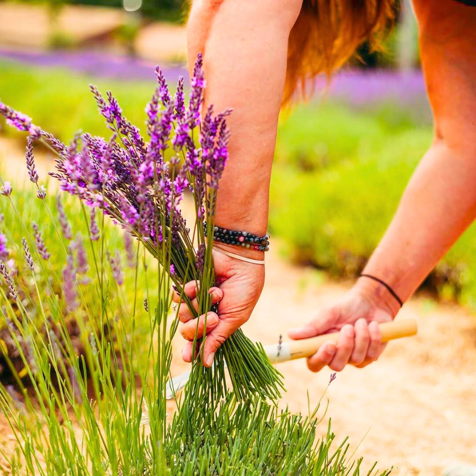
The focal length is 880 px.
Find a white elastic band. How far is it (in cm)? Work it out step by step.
Position in the image: (240, 257)
Edges: (213, 248), (263, 263)
Span in the image = √((263 - 213)² + (263 - 248)²) = 52 px
Actual span ≈ 5.3 cm
Depth = focal length × actual span / span in the image = 880 × 5.3 / 52 = 89.7 cm
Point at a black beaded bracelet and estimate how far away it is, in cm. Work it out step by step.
Position in the image: (240, 238)
Edges: (204, 230), (268, 244)
Span in the image = √((268 - 204)² + (244 - 230)²) = 66 px
Actual span ≈ 6.6 cm
Depth = focal length × actual span / span in the image = 880 × 6.6 / 66 = 88.0 cm
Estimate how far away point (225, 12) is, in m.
0.846
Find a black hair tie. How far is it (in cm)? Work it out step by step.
Position in the image: (385, 285)
Edges: (361, 274), (402, 302)
Span in the image = √((402 - 361)² + (302 - 274)²) = 50 px
Actual span ≈ 6.7 cm
Depth = focal length × actual span / span in the image = 880 × 6.7 / 50 = 117.9 cm
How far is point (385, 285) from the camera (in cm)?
115.6
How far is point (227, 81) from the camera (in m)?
0.843
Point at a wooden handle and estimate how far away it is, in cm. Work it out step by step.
Position in the image: (333, 337)
Edges: (289, 349), (416, 325)
Span in the image = √((416 - 289)² + (349 - 325)²) = 129 px
Actual span ≈ 15.7 cm
Depth = focal length × actual span / span in the image = 880 × 15.7 / 129 = 107.1 cm
